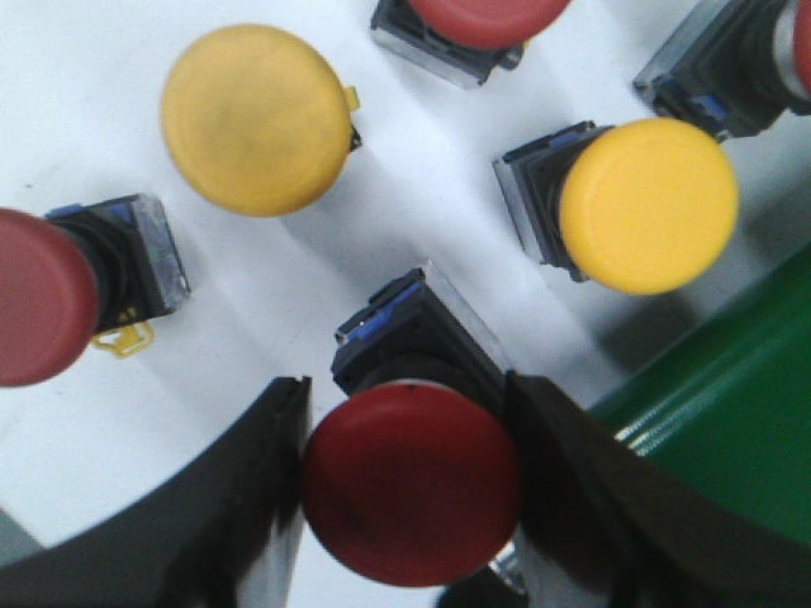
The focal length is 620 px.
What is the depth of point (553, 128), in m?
0.204
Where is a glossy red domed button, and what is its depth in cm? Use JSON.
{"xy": [412, 475], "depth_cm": 9.9}
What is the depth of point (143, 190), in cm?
19.8
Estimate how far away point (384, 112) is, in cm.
19.8
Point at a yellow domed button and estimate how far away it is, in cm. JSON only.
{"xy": [649, 199], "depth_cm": 13.3}
